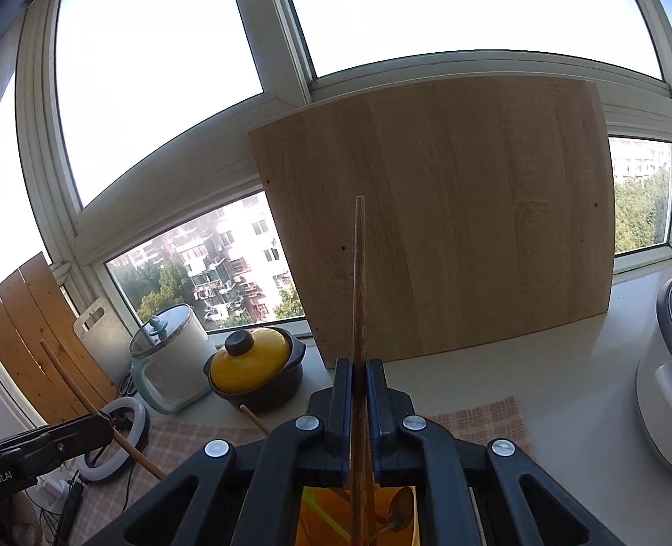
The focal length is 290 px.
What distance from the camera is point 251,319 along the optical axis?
65.6 cm

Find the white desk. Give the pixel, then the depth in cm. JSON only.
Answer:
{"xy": [563, 377], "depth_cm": 30.6}

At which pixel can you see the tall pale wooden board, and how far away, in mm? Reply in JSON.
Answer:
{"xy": [445, 216], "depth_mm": 372}

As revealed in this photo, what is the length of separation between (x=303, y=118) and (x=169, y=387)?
520 mm

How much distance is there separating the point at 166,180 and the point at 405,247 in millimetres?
437

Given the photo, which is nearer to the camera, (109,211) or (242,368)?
(242,368)

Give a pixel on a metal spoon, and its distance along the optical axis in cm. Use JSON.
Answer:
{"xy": [398, 509], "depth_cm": 17.1}

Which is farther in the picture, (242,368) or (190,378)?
(190,378)

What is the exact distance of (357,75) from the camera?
0.380 m

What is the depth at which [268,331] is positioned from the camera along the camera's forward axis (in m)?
0.492

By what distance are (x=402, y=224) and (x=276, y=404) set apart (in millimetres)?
340

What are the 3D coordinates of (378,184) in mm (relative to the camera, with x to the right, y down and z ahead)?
(56, -119, 373)

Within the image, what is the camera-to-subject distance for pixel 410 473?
6.2cm

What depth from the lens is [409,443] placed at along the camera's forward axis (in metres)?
0.071

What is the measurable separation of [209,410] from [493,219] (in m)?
0.587

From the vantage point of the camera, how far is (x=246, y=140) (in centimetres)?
40.2

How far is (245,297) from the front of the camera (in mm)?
630

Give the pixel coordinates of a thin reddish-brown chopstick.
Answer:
(360, 263)

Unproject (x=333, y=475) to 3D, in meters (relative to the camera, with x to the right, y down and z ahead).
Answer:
(-0.002, 0.053, 0.063)

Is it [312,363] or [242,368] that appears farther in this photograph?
[312,363]

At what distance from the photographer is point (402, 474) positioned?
0.062 meters
